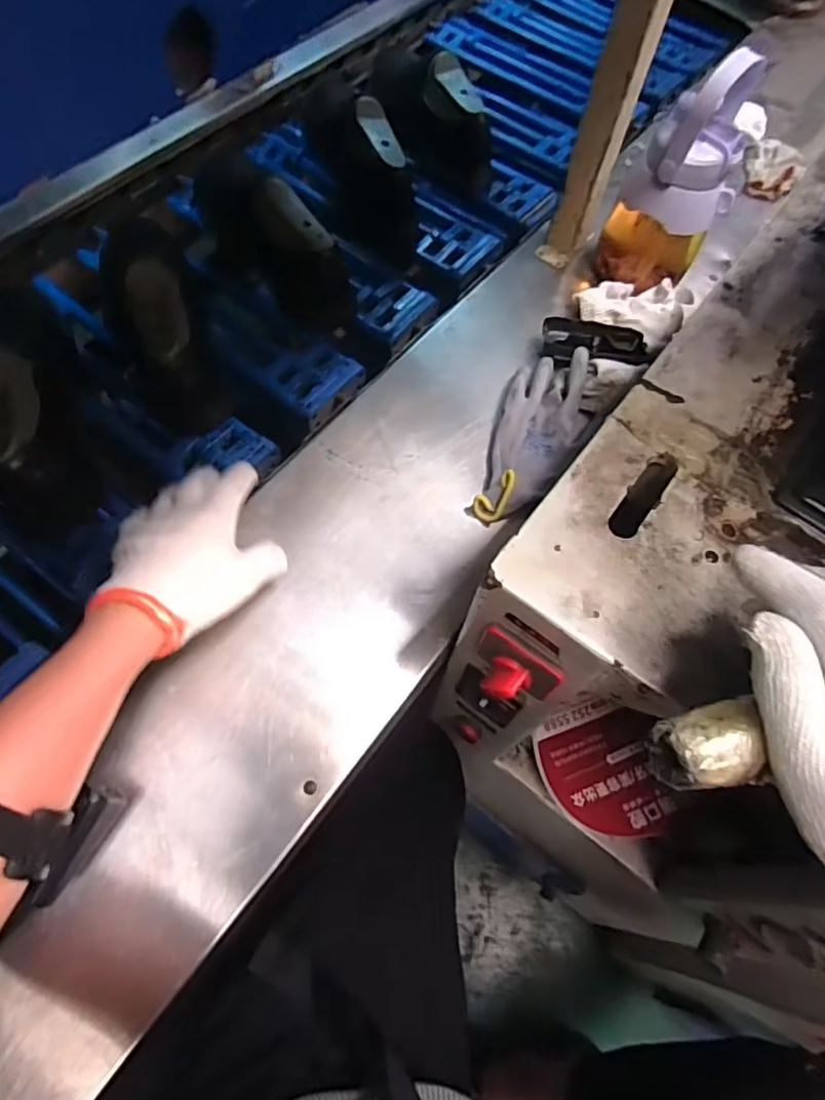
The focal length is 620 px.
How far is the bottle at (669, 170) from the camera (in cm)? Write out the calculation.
Edges: (758, 52), (622, 282)
Physical size across the view ≈ 28.1 cm
Apparent size = √((758 − 622)² + (282 − 52)²) = 267 px
Distance = focal length × physical size ÷ apparent size = 620 × 28.1 ÷ 267 = 65.3 cm
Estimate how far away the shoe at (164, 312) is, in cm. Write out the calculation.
Edges: (128, 218), (190, 433)
Physical size across the view ≈ 22.3 cm
Apparent size = √((190 − 128)² + (433 − 218)²) = 224 px
Distance = focal length × physical size ÷ apparent size = 620 × 22.3 ÷ 224 = 61.7 cm
